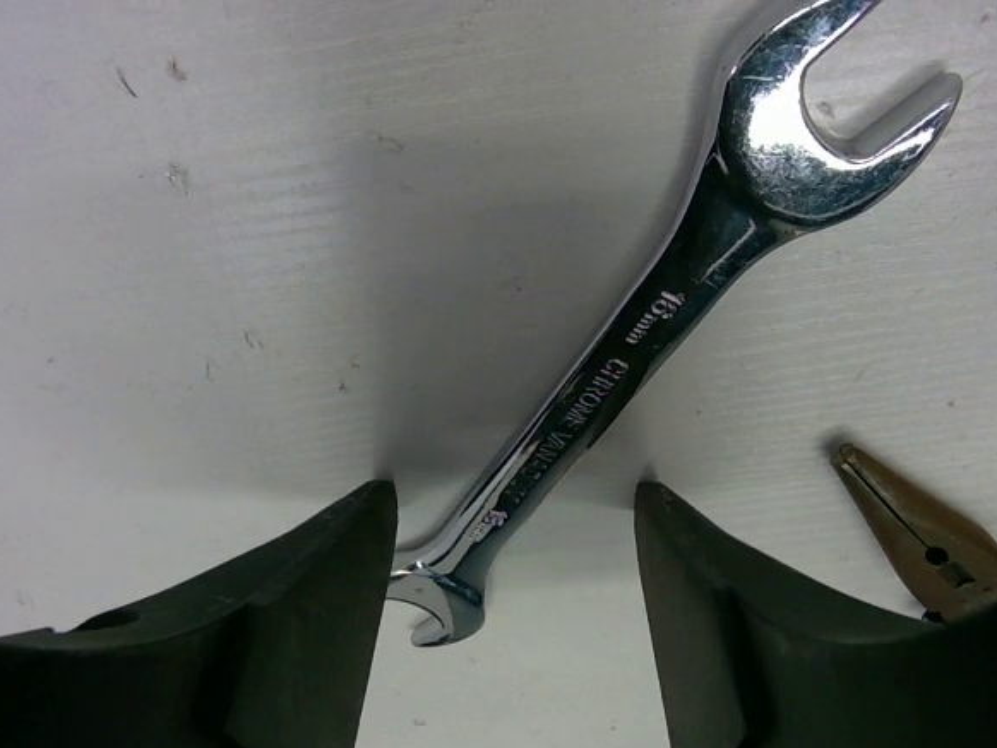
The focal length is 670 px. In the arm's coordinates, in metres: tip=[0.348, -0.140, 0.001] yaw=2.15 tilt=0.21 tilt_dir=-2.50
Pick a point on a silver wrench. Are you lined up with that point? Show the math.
Silver wrench: pixel (650, 351)
Where the gripper would land: (516, 493)
Offset right in the picture: about 0.025 m
Offset up in the picture: about 0.042 m
Picture right, in the arm's axes = (cos(yaw), sin(yaw)) = (cos(2.15), sin(2.15)) = (-0.547, 0.837)
Picture up, in the arm's axes = (-sin(yaw), cos(yaw)) = (-0.837, -0.547)
Move = offset right * picture right + offset up * picture up = 0.025 * (-0.547, 0.837) + 0.042 * (-0.837, -0.547) = (-0.049, -0.002) m
Goal = tip + move = (0.348, -0.140) + (-0.049, -0.002) = (0.299, -0.142) m
Length of the move = sqrt((-0.049)^2 + (-0.002)^2) = 0.049 m
Lined up (within 0.02 m)? 0.049 >= 0.02, so no
